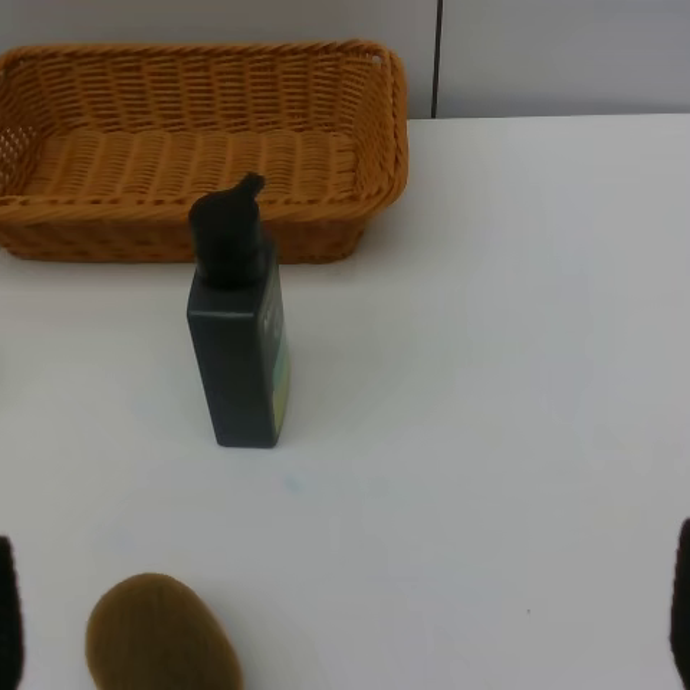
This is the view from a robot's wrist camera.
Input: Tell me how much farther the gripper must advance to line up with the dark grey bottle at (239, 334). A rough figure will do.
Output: Estimated 0.26 metres.
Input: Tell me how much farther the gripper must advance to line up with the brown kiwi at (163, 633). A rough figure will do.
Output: Estimated 0.19 metres.
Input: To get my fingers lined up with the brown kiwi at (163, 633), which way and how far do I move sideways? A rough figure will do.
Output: 0.07 metres left.
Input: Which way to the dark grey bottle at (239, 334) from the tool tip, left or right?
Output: My answer: left.
